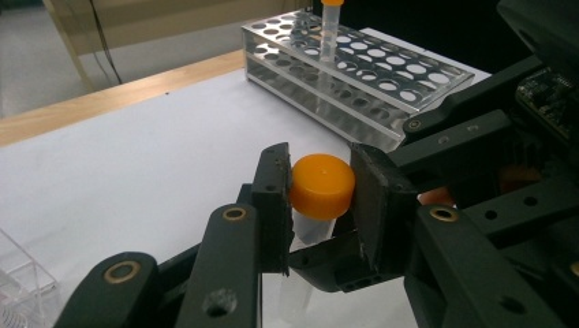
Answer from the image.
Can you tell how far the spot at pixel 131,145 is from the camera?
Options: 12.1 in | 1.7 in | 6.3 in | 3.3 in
12.1 in
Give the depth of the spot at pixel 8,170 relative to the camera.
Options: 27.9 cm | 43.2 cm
27.9 cm
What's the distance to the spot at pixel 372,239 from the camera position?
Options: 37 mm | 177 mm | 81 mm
81 mm
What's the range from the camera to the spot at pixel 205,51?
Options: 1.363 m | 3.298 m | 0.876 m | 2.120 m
2.120 m
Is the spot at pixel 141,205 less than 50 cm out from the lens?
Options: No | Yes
Yes
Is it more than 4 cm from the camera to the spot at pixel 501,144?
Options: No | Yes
Yes
